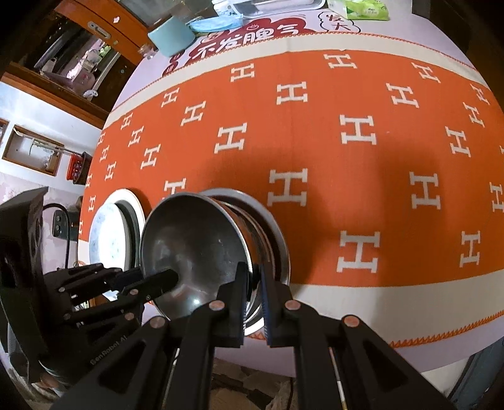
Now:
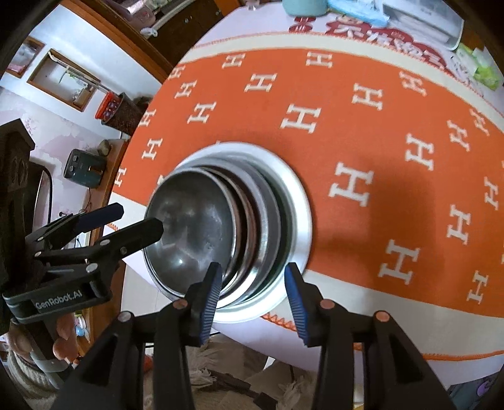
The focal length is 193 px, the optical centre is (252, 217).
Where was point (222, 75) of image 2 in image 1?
[120, 137]
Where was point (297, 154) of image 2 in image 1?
[147, 185]
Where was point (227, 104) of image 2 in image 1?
[120, 161]
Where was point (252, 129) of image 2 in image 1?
[129, 176]
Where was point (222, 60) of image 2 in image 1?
[122, 123]
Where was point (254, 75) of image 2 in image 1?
[134, 132]
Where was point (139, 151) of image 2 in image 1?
[87, 206]
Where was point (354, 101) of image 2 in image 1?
[182, 125]
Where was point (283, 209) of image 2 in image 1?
[132, 226]
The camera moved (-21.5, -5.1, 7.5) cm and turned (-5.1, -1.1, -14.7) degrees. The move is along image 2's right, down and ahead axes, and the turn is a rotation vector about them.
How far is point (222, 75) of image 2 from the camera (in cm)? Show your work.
In image 1: (120, 137)
Lens distortion: too large to triangulate
Depth by eye ≈ 29.7 cm
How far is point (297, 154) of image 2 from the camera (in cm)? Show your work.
In image 1: (147, 185)
Lens distortion: too large to triangulate
Depth by eye ≈ 22.6 cm
